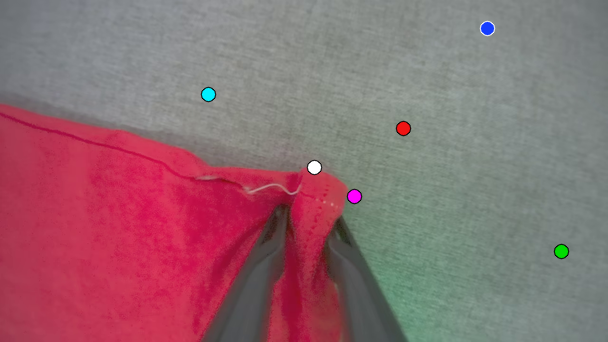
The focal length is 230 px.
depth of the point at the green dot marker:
10 cm
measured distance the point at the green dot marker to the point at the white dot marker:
11 cm
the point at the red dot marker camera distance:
10 cm
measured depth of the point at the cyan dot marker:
10 cm
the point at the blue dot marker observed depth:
10 cm
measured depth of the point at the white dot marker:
10 cm
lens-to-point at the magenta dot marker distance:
10 cm
